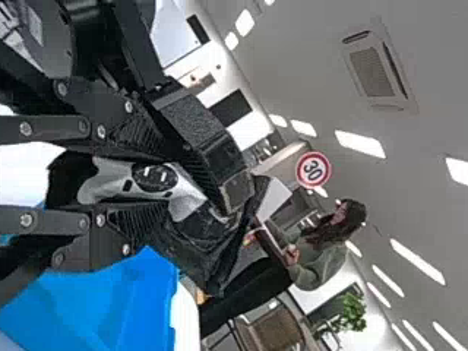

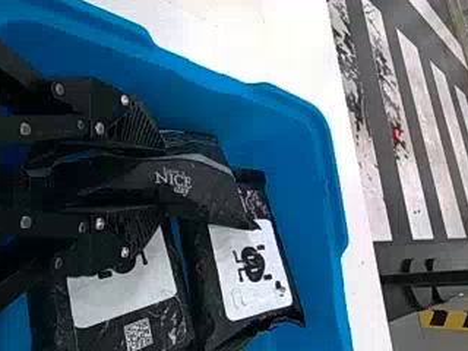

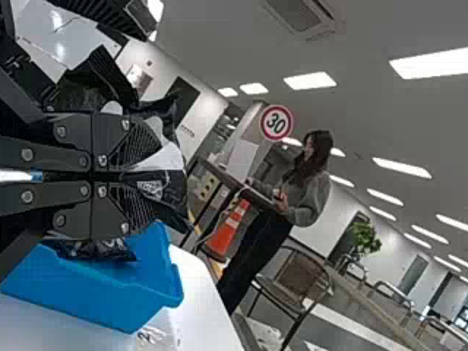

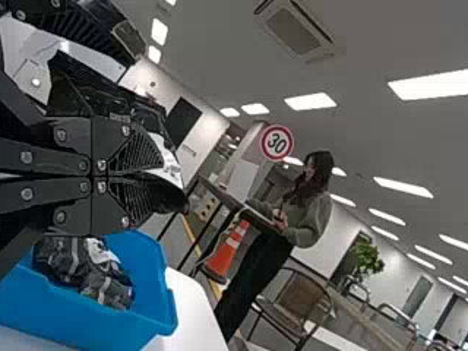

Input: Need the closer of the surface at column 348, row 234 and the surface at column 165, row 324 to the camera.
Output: The surface at column 165, row 324.
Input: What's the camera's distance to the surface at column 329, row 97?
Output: ~3.9 meters.
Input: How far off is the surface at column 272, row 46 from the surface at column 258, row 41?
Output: ~0.2 meters.
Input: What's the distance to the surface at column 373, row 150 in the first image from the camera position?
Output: ~4.0 meters.
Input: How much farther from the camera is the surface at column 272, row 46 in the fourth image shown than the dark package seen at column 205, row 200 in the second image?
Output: 3.5 meters.
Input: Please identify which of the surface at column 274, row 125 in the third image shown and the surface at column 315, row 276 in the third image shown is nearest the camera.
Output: The surface at column 315, row 276 in the third image shown.
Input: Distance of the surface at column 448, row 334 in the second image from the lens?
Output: ~1.8 meters.
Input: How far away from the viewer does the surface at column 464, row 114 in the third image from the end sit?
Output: ~4.0 meters.
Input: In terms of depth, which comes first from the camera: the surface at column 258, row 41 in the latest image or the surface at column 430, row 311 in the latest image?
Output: The surface at column 258, row 41 in the latest image.
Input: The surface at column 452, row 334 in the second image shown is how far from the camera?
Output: ~1.7 meters.
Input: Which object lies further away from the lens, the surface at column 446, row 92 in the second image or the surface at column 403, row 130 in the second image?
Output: The surface at column 446, row 92 in the second image.
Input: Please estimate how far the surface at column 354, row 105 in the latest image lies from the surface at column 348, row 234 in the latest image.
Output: ~3.6 meters.
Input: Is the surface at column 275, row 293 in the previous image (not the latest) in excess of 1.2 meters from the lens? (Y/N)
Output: Y.
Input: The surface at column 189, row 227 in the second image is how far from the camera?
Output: ~0.2 meters.
